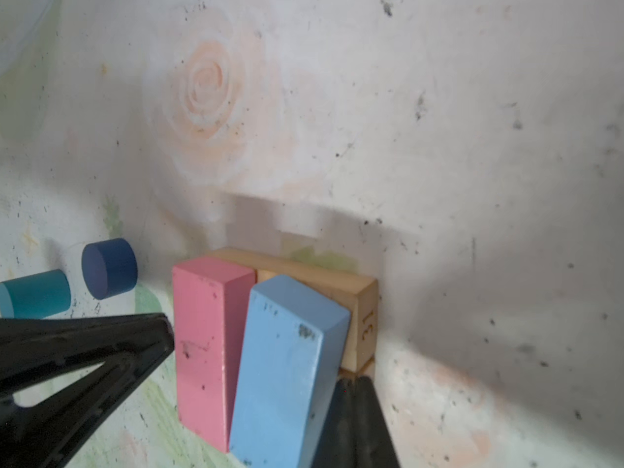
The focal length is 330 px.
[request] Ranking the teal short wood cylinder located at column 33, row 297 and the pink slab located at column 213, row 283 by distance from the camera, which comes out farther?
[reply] That would be the teal short wood cylinder.
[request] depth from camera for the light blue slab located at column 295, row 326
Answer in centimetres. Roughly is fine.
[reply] Looks like 9 cm.
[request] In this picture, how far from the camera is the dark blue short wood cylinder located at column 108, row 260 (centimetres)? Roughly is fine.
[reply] Looks like 18 cm.
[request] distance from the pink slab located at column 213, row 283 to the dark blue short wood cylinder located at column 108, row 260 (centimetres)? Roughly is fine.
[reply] Just about 11 cm.
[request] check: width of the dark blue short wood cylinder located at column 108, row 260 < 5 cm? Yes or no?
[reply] yes
